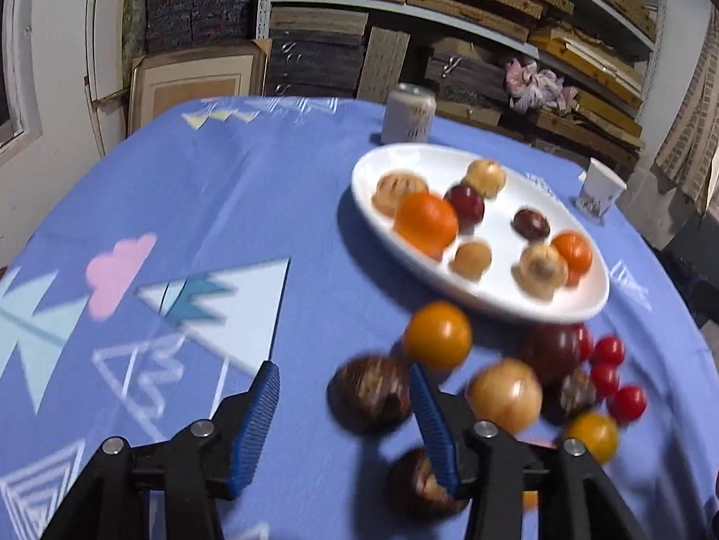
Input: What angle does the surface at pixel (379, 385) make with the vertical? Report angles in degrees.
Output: around 85 degrees
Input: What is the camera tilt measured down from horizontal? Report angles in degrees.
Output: around 44 degrees
